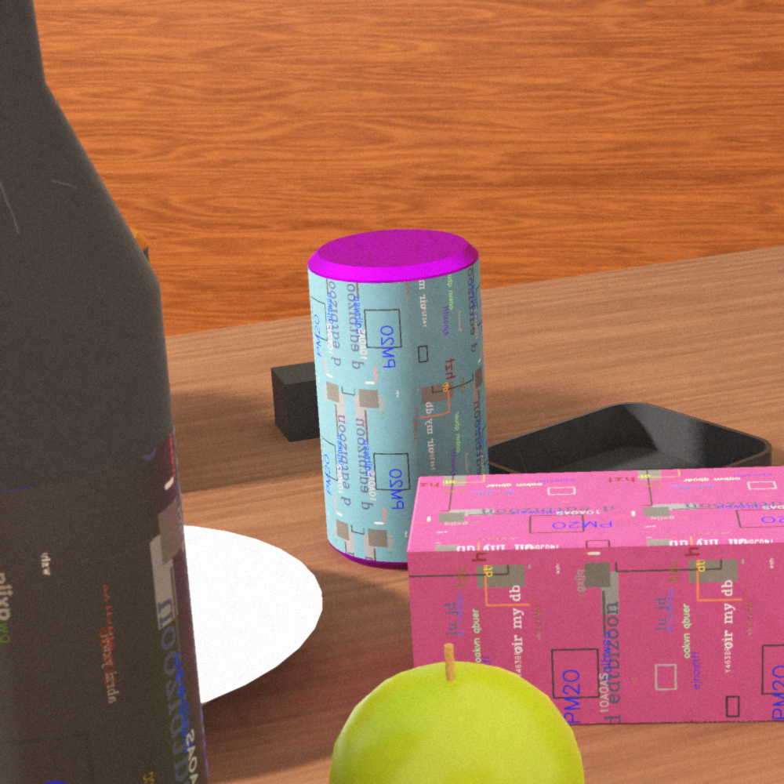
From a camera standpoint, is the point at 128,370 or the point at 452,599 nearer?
the point at 128,370

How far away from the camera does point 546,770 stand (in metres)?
0.529

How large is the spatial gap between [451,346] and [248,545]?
10.7cm

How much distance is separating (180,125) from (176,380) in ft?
8.339

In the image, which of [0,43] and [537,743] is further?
[537,743]

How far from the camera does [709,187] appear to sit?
3.318 meters

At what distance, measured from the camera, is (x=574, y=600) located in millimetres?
636

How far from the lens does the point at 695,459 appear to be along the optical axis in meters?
0.861

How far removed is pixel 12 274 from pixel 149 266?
4.4 centimetres

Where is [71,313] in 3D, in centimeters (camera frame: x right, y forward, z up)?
(-7.3, 45.6, 1.8)

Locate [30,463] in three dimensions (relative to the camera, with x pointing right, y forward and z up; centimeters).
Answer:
(-8.3, 46.0, -1.7)

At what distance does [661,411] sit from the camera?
0.871 metres

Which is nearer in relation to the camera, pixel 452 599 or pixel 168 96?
pixel 452 599

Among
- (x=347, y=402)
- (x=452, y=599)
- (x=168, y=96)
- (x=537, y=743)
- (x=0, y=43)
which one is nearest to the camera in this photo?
(x=0, y=43)

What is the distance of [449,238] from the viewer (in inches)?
30.56

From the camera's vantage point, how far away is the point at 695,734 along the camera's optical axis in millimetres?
641

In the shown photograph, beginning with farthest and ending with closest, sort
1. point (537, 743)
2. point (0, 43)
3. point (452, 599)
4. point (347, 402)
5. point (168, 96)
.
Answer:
1. point (168, 96)
2. point (347, 402)
3. point (452, 599)
4. point (537, 743)
5. point (0, 43)

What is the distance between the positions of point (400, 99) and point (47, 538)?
2982 millimetres

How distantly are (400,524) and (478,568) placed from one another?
13.6 cm

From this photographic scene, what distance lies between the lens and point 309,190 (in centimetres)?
349.2

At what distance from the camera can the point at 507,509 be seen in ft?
2.174

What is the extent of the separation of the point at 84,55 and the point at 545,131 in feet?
2.719

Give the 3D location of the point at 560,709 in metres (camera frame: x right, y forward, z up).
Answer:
(0.055, 0.649, -0.103)
